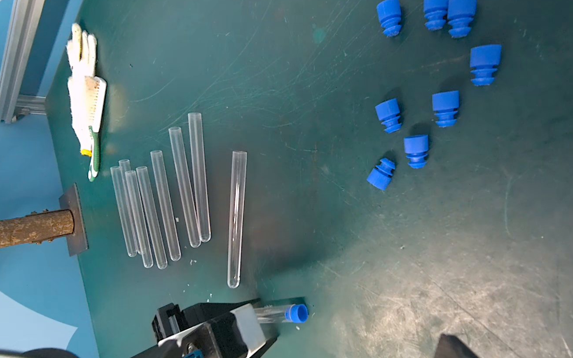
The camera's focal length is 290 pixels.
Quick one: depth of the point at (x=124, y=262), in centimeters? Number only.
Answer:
56
